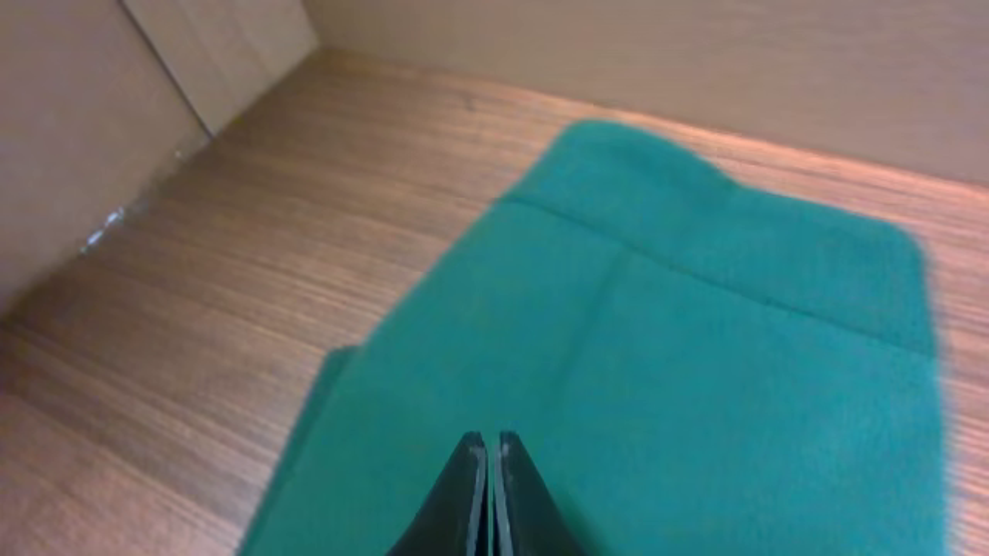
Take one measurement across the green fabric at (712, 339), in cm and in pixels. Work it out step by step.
Physical size ≈ 16.7 cm
Opposite edges: (370, 339), (934, 339)
Size in pixels = 934 − 370 = 564 px
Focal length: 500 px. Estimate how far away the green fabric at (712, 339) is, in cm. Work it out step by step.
Distance from the camera = focal length × physical size / size in pixels = 500 × 16.7 / 564 = 14.8 cm
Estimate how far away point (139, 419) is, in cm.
21.0
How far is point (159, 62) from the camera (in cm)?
27.7
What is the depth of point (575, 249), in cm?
16.1
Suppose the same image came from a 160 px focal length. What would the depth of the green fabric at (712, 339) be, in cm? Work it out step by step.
Distance from the camera = focal length × physical size / size in pixels = 160 × 16.7 / 564 = 4.7 cm
